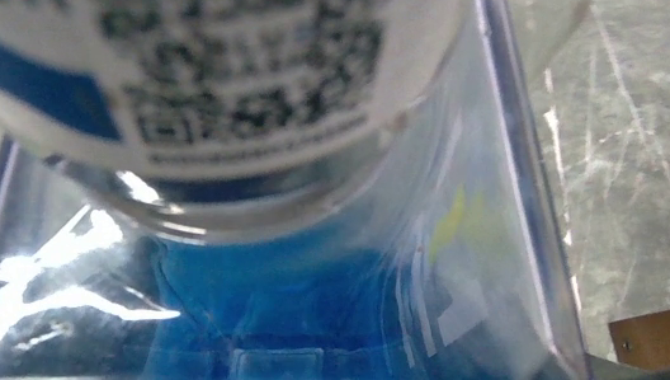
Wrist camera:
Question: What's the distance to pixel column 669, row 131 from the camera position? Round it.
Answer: around 39cm

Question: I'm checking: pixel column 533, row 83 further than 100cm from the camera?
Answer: nope

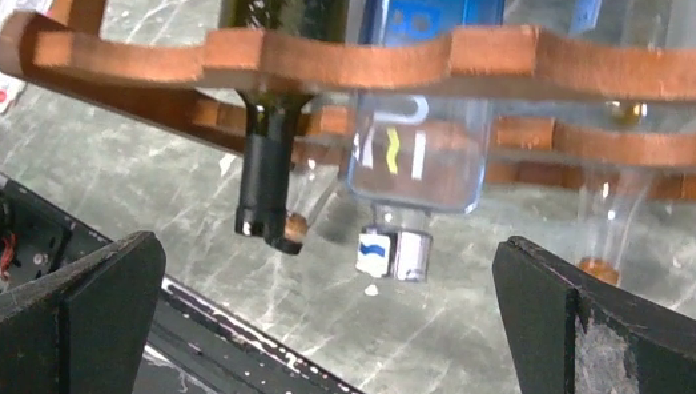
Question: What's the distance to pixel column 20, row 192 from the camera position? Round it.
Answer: around 61cm

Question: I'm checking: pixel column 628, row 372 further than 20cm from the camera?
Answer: nope

